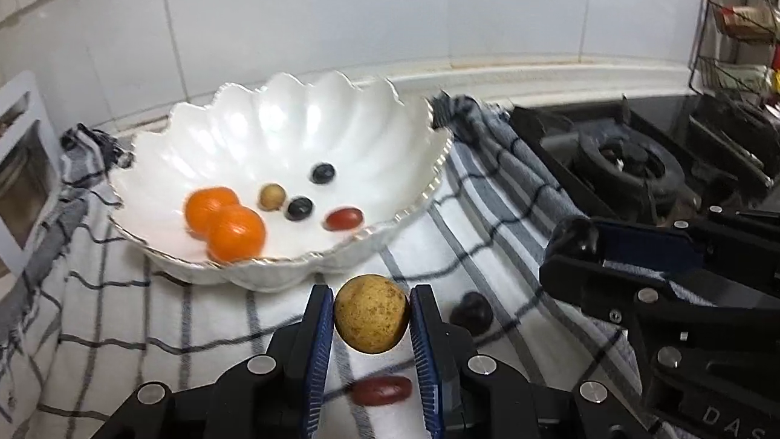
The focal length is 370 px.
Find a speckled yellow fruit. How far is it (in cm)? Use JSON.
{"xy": [372, 315], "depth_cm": 11.0}
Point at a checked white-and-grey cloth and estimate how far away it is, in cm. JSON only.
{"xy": [145, 333], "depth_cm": 21.8}
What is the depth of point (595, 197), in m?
0.243
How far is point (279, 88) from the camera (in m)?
0.395
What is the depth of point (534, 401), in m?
0.063
